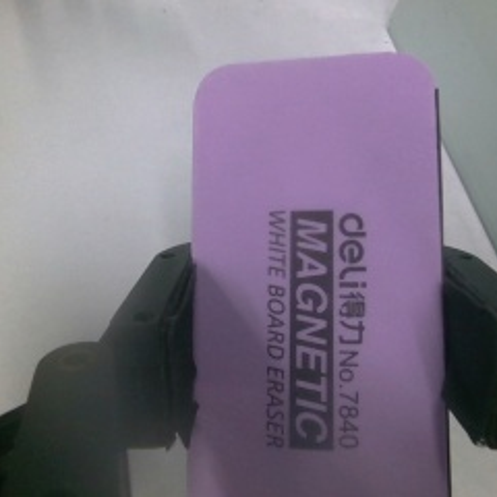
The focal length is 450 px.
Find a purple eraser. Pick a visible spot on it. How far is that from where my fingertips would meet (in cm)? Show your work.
Where the fingertips would meet: at (306, 274), depth ≈ 11.2 cm
Purple eraser: at (322, 425), depth ≈ 7.5 cm
Forward = object depth − fingertip depth = 7.5 − 11.2 = -3.7 cm
Right of the fingertips ≈ 0.0 cm
Down from the fingertips ≈ 2.3 cm
Distance = √(forward² + right² + down²) = √((-3.7)² + 0.0² + 2.3²) = 4.4 cm
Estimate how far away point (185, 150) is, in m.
0.188
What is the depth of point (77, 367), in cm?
6.5
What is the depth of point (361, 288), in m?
0.079
